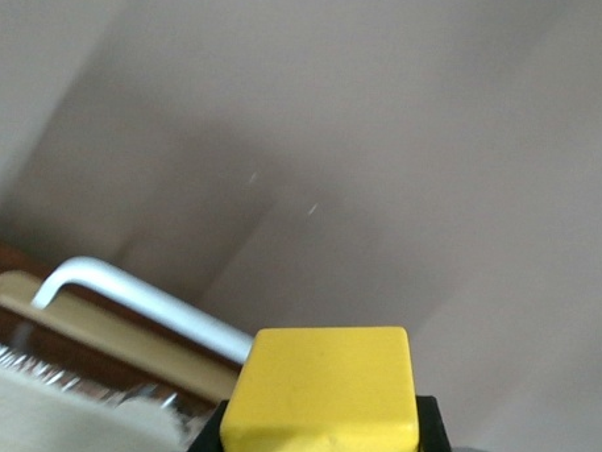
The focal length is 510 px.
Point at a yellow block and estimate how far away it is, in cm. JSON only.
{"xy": [320, 422], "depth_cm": 12.6}
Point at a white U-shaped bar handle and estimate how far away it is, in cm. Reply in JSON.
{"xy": [88, 273], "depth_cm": 26.4}
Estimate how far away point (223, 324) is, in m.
0.453
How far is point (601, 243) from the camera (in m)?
0.478
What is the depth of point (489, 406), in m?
0.541
